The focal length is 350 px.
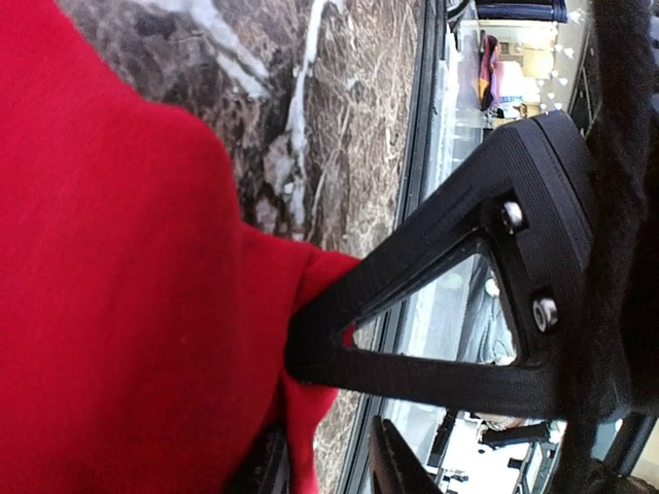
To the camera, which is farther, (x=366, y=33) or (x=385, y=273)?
(x=366, y=33)

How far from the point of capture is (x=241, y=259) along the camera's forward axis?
72 millimetres

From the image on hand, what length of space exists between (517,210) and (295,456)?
3.30 inches

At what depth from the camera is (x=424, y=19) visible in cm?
19.9

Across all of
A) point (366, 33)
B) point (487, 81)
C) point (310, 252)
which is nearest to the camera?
point (310, 252)

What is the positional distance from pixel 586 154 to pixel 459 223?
3.2cm

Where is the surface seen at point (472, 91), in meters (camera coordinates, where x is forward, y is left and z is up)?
(0.435, -0.213, 0.223)

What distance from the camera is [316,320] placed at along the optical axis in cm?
8.5

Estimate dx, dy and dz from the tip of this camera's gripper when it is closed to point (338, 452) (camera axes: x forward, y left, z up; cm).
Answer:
(5.5, -0.6, -4.3)

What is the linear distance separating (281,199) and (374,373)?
0.047 m

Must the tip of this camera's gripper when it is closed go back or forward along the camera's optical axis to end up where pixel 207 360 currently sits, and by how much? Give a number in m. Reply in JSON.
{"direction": "back", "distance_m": 0.034}

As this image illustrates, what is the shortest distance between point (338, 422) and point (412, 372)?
0.282 ft

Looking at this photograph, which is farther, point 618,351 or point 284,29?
point 284,29

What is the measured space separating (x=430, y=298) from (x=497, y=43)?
60.1cm

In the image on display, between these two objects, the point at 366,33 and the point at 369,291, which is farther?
the point at 366,33

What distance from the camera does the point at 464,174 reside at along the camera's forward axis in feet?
0.237

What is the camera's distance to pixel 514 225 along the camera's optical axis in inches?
2.59

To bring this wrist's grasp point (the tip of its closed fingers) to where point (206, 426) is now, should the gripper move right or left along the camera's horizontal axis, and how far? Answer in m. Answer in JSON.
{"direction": "left", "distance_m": 0.024}

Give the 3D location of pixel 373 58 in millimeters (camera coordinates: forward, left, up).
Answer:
(128, -21, 77)

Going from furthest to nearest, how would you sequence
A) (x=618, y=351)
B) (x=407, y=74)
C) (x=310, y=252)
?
1. (x=407, y=74)
2. (x=310, y=252)
3. (x=618, y=351)

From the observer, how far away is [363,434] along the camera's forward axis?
17.7 centimetres

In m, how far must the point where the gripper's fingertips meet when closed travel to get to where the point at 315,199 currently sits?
0.067

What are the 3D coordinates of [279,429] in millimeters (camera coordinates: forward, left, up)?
(82, 11, -46)

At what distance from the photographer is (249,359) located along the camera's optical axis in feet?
0.244

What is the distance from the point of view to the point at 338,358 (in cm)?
8.0

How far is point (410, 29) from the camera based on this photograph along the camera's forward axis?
0.170 m

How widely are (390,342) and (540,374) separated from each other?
0.455 ft
